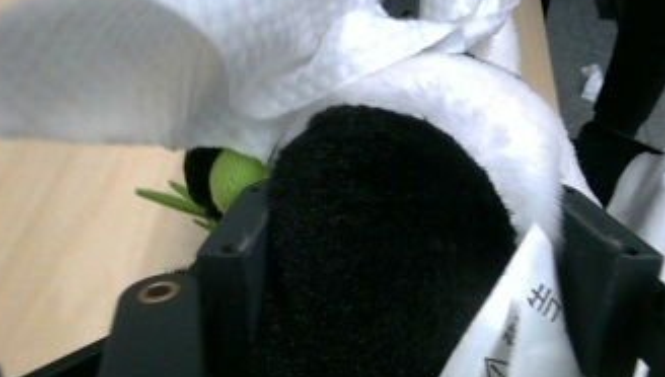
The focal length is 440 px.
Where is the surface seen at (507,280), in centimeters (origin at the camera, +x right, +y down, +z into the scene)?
(3.2, 1.7, 7.8)

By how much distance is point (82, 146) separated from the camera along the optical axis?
26.5 centimetres

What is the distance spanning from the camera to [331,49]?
0.381 feet

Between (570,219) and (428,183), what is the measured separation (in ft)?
0.093

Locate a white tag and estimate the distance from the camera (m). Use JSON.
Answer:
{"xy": [505, 361], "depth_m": 0.075}

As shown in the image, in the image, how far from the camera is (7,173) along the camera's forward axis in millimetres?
258

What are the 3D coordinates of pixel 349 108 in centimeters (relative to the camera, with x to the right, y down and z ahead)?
(0.5, -2.1, 11.4)

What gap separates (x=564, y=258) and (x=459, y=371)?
31mm

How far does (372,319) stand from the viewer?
8.0 centimetres

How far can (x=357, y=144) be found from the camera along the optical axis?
0.089 metres

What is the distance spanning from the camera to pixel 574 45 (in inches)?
46.61

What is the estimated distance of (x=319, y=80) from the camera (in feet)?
0.381

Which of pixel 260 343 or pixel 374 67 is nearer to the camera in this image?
pixel 260 343

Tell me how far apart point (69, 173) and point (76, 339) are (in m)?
0.094

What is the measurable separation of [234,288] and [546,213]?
61 millimetres

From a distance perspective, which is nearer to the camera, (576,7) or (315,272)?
(315,272)

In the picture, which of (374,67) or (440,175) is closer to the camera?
(440,175)

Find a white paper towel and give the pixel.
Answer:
(140, 57)

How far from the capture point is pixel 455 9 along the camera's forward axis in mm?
127
